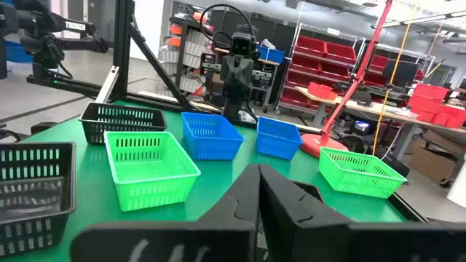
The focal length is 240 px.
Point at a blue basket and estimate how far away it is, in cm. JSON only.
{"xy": [282, 142], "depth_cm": 55.8}
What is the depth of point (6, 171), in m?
0.30
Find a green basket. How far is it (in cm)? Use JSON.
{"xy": [169, 178], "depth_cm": 30.9}
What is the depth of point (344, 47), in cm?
378.0
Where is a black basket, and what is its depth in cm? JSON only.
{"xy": [125, 113], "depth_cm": 52.9}
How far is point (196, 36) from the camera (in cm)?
267.4
